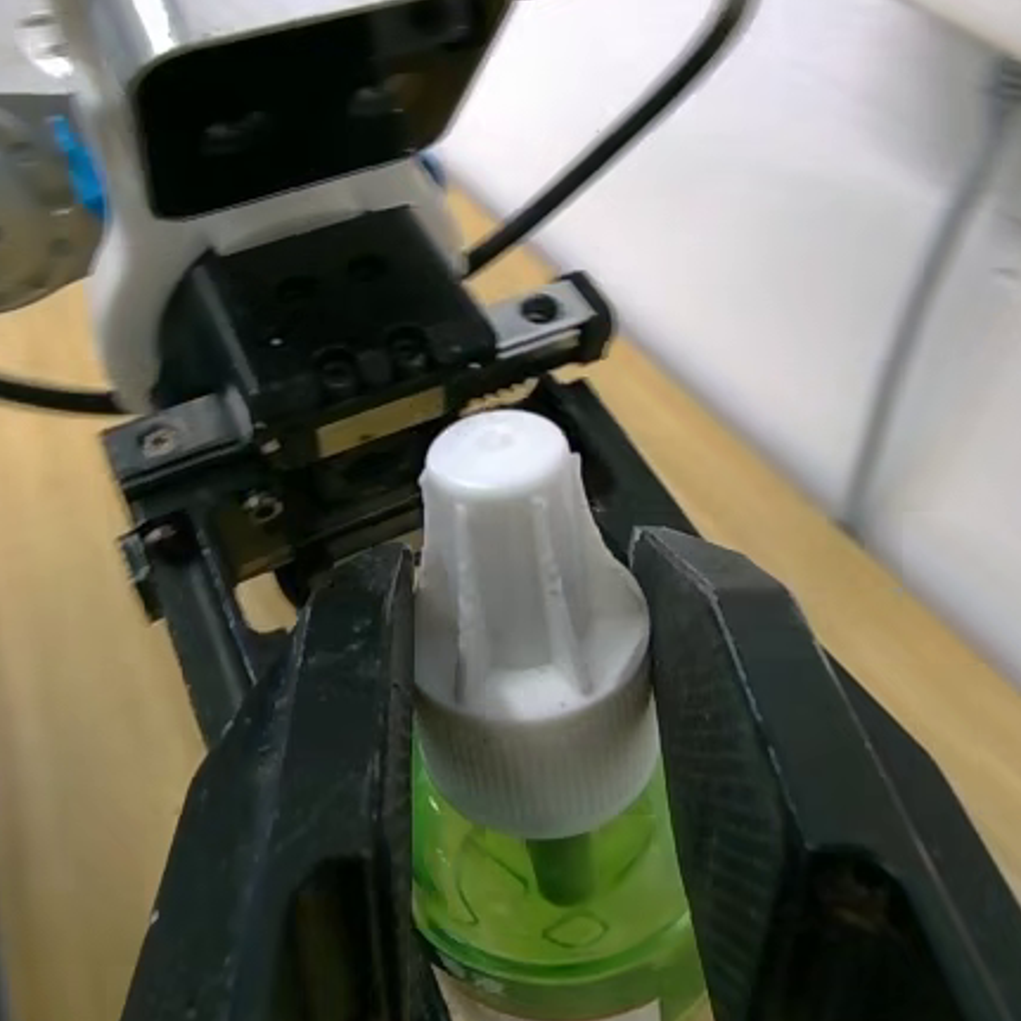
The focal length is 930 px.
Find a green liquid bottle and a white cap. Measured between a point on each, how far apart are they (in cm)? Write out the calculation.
Green liquid bottle: pixel (546, 870), depth ≈ 9.7 cm
White cap: pixel (534, 697), depth ≈ 8.7 cm
Offset in the image plane ≈ 2.1 cm
Depth offset = 9.7 − 8.7 = 1.0 cm
Total distance = √(offset in the image plane² + depth offset²) = √(2.1² + 1.0²) = 2.3 cm
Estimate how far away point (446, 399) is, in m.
0.135
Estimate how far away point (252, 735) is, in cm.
6.9
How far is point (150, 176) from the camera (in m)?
0.101
